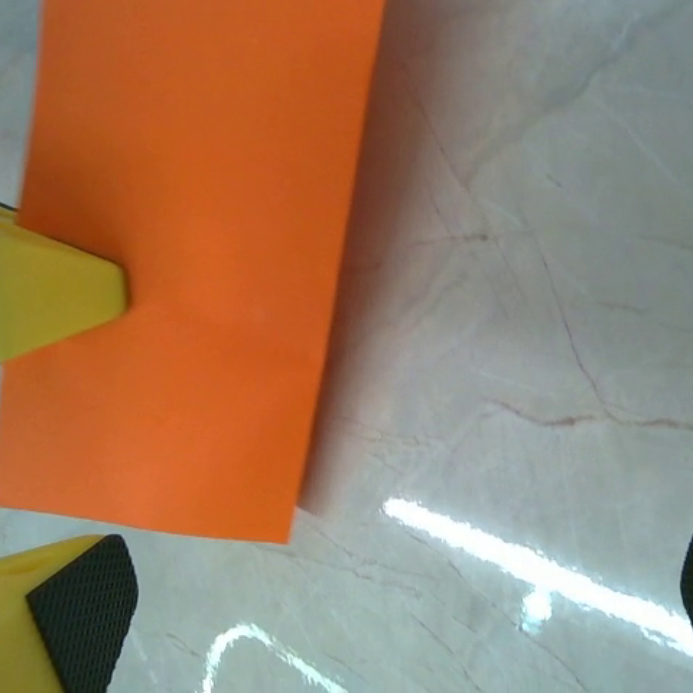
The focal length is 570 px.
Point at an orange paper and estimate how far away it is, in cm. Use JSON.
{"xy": [195, 137], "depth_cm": 15.5}
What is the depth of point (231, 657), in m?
0.227
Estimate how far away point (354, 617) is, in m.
0.189
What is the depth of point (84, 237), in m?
0.161
